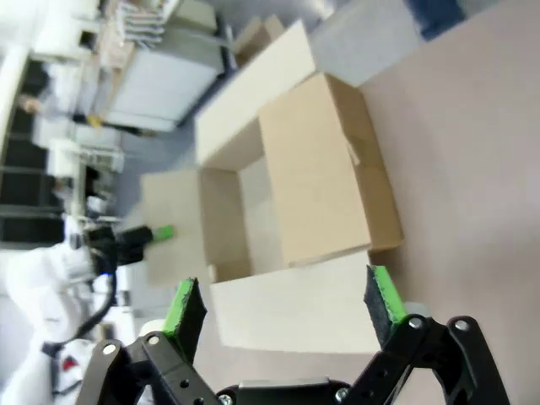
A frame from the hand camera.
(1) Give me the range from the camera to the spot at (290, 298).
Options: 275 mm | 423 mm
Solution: 423 mm
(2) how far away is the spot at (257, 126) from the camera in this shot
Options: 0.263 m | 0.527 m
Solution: 0.527 m
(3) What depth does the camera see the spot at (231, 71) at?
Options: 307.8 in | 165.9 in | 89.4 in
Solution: 89.4 in
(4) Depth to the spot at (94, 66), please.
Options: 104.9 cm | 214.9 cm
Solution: 214.9 cm
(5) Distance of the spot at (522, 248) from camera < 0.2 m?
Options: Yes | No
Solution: No
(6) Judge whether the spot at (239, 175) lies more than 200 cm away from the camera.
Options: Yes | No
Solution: No
